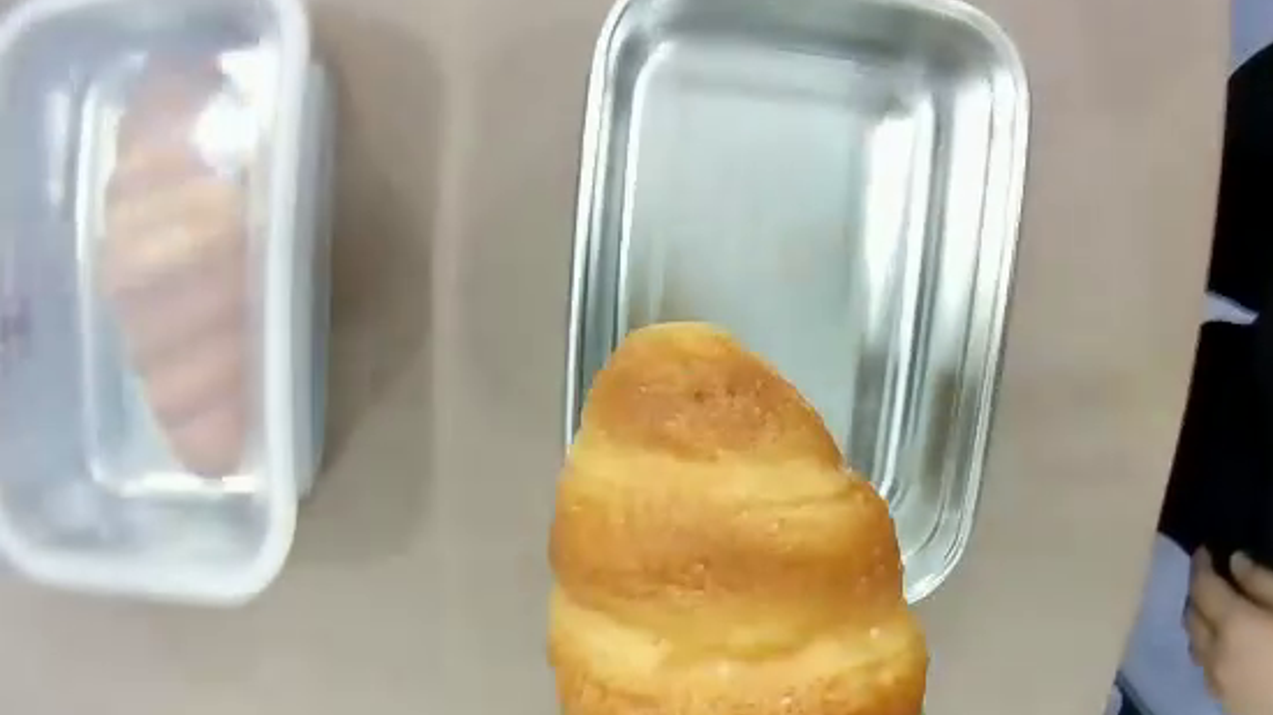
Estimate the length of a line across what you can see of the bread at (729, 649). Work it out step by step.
Physical size: about 4.6 cm
Endpoints: (559, 681), (910, 616)
Apparent size = sqrt((910 - 559)^2 + (681 - 616)^2) = 357 px
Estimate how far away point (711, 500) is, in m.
0.096
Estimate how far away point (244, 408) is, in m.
0.250
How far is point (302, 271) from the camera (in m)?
0.217
